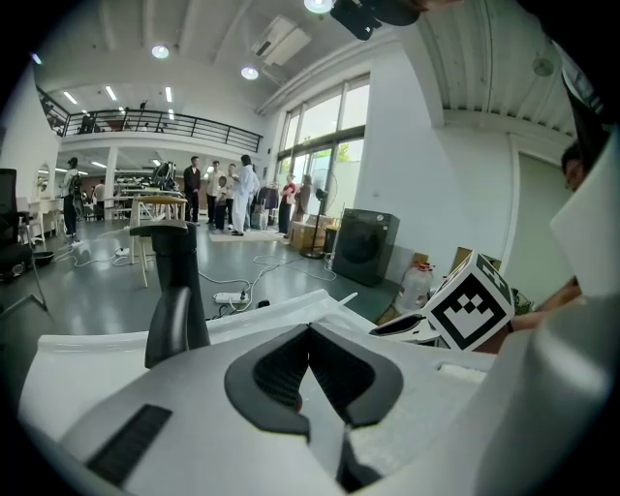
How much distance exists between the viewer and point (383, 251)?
1.477 meters

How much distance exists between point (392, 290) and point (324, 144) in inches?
135.60

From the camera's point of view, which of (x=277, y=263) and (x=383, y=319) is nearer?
(x=383, y=319)

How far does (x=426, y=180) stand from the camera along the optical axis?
5.171ft

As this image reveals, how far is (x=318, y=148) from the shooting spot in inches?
128.73

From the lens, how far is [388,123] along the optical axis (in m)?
1.774

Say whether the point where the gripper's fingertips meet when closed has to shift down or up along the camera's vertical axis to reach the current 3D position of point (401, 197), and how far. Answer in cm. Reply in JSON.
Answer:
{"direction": "up", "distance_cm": 80.5}

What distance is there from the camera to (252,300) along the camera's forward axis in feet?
3.369

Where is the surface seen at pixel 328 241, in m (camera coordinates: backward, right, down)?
(-2.531, 0.339, -0.125)

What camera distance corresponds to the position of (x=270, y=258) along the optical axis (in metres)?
2.010

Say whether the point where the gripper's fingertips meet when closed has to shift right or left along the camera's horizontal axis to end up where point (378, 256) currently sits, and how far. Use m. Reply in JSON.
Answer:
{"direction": "right", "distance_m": 0.735}

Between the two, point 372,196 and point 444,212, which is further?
point 372,196

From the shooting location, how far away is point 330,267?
2.003 metres

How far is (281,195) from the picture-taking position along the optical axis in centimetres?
368.2

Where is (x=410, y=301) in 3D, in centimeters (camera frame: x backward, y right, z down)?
(-122.0, 98.2, 51.7)

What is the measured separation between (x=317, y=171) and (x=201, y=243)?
293.2 cm

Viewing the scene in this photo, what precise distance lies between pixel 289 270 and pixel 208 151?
502.2cm

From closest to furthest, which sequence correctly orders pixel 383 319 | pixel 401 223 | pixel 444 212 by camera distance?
pixel 383 319 < pixel 444 212 < pixel 401 223

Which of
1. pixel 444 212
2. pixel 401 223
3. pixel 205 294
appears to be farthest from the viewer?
pixel 401 223

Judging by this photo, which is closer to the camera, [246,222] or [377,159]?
[377,159]

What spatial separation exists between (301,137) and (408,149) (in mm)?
3311

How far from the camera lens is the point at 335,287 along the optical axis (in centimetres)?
152.1

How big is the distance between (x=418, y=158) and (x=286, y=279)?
94.58 inches

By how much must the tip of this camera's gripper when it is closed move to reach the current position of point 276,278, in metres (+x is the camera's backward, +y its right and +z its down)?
(-1.372, -0.348, 0.255)

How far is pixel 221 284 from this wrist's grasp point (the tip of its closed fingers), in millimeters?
1310

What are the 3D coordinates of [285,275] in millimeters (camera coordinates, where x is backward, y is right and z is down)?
(-1586, -266, 296)

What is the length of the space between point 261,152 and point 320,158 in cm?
296.7
